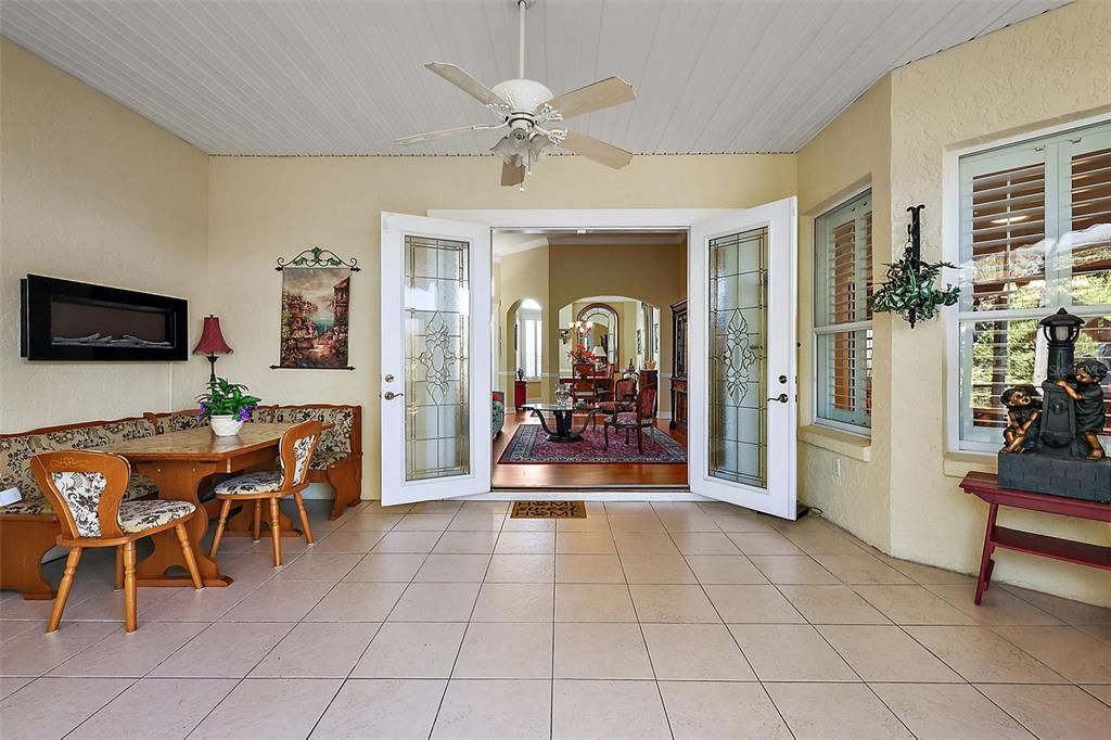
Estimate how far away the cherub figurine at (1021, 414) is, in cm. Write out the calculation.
Edge pixels: (1021, 384), (1022, 451)
Actual span ≈ 33.1 cm
Apparent span = √((1022 - 1021)² + (451 - 384)²) = 67 px
Focal length ≈ 540 px
Depth = focal length × actual span / apparent span = 540 × 33.1 / 67 = 266.8 cm
